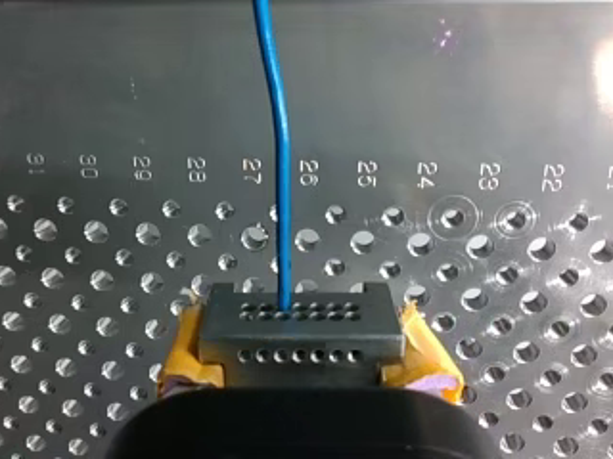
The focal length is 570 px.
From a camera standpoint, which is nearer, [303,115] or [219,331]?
[219,331]

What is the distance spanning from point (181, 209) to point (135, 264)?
0.098 ft

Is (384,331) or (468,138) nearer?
(384,331)

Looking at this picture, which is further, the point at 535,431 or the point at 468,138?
the point at 535,431

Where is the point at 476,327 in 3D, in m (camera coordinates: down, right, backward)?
(0.036, 0.062, -0.212)

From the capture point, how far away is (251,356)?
116mm

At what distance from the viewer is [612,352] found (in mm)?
210

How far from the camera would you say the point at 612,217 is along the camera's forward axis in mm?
195

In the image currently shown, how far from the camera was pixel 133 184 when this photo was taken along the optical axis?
0.209 m

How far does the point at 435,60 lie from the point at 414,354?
0.346ft

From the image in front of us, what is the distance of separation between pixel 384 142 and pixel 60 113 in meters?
0.114

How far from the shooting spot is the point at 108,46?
194mm

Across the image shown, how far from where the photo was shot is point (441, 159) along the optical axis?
0.195 meters

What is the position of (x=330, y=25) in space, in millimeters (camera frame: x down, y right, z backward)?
(-65, 8, -185)

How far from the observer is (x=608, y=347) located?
0.687 feet

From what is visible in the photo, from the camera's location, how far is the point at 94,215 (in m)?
0.214

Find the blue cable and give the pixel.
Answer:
[282,144]
